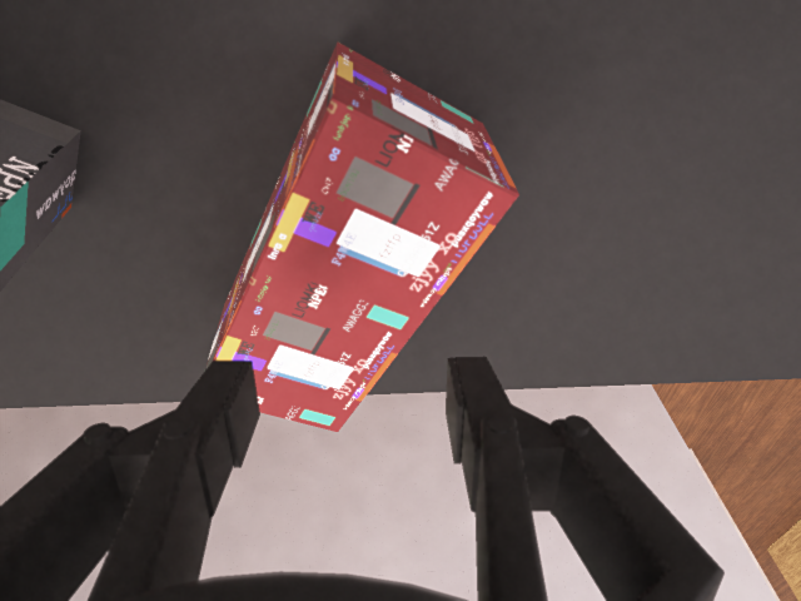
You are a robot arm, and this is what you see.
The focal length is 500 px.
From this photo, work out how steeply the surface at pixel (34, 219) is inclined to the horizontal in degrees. 90°
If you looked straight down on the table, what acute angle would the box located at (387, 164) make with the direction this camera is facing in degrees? 34°
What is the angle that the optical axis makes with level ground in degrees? 49°
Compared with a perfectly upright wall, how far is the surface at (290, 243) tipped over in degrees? 90°
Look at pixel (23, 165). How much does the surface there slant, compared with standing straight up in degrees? 0°
